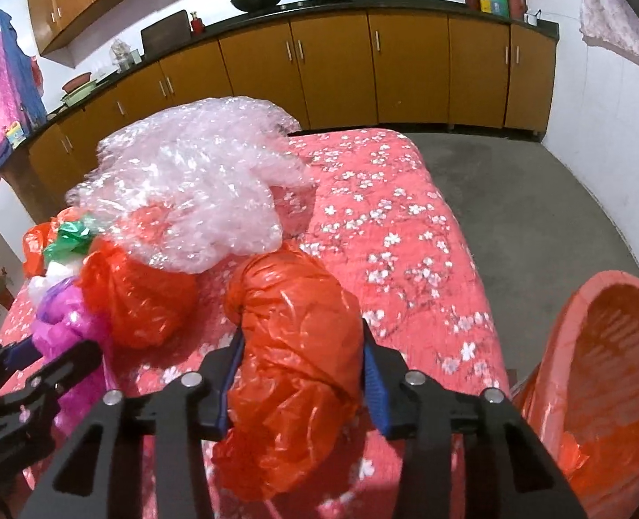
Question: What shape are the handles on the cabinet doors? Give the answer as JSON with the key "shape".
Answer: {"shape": "thin, straight vertical bars"}

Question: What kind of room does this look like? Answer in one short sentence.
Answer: It looks like a kitchen.

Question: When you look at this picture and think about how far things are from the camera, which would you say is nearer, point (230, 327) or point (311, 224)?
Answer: point (230, 327)

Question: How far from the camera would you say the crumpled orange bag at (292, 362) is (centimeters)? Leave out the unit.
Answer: 8.3

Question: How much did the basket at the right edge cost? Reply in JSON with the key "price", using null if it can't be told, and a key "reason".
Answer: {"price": null, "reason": "The photo doesn't show what the basket cost."}

